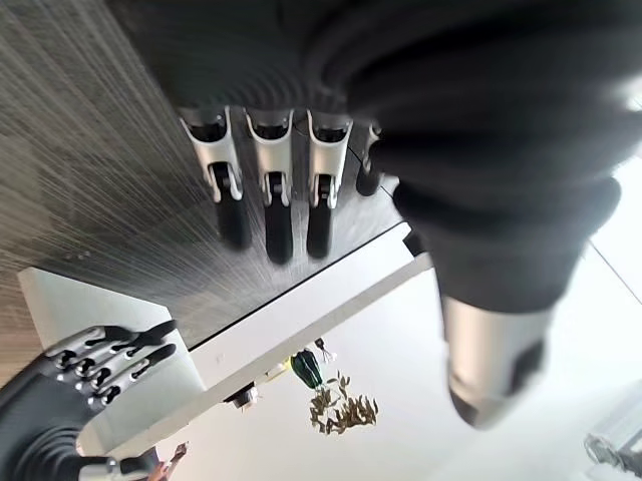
lens-to-spot at x=342, y=131 distance: 15cm.
camera-nearest of the spot at x=483, y=382 and the spot at x=254, y=79: The spot at x=254, y=79.
extra camera distance the spot at x=230, y=177 compared to the spot at x=518, y=272: 8cm.
the spot at x=287, y=100 vs the spot at x=549, y=42 nearer camera: The spot at x=549, y=42.
